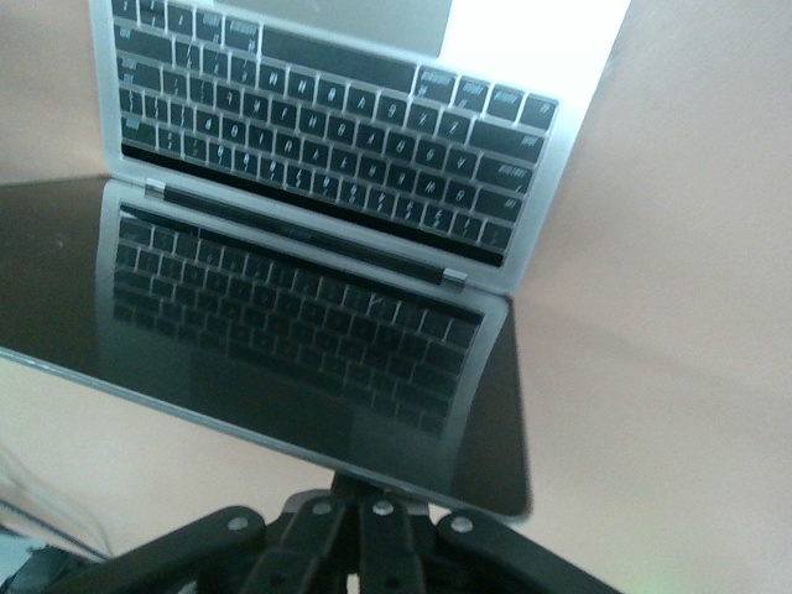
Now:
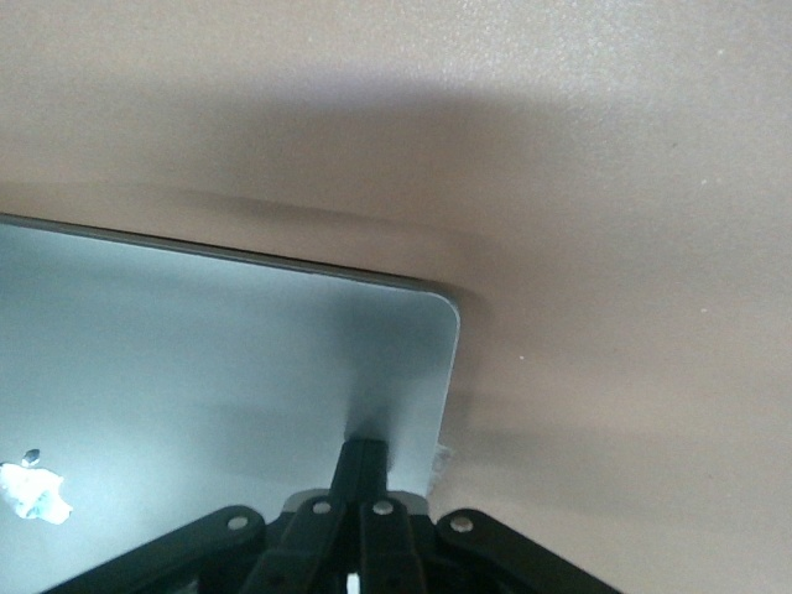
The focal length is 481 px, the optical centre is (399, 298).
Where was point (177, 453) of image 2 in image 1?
[430, 37]
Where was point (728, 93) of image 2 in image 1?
out of view
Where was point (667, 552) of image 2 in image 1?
[754, 147]
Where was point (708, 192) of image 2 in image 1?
out of view
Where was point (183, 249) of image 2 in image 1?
out of view
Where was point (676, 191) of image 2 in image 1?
out of view
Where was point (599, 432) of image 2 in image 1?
[729, 31]
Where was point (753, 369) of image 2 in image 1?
out of view
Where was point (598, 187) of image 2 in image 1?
out of view
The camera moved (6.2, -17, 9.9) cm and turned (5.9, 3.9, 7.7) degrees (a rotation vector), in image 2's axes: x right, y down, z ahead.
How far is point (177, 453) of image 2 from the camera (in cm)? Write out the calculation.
In image 1: (430, 37)
Lens distortion: small
With the camera's turn undone = (430, 37) rotated by (-5.9, -3.9, -7.7) degrees = (366, 98)
Parallax in y = 98 - 453 = -355 px
Pixels from centre = 98 - 298 = -200 px
Depth = (focal length · move down - pixels from centre · move ahead) / parallax = (481 · (-17) - (-200) · 9.9) / (-355) = (-8177 - (-1980)) / (-355) = -6197 / (-355) = 17.5 cm
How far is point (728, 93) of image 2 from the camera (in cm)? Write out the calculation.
In image 1: out of view, so can't triangulate
Depth by eye ≈ 11.7 cm
